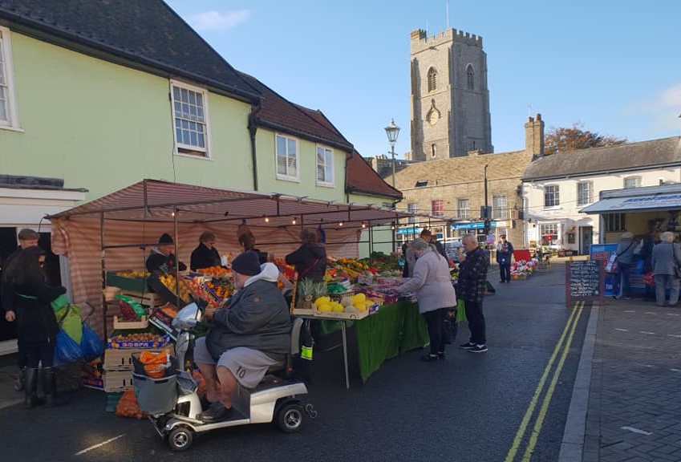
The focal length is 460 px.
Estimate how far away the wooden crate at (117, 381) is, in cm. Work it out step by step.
Edge pixels: (103, 381), (131, 381)
Real size ~ 36.2 cm
Size in the image = 131 - 103 = 28 px
Depth = focal length * real size / size in the image = 460 * 36.2 / 28 = 594.7 cm
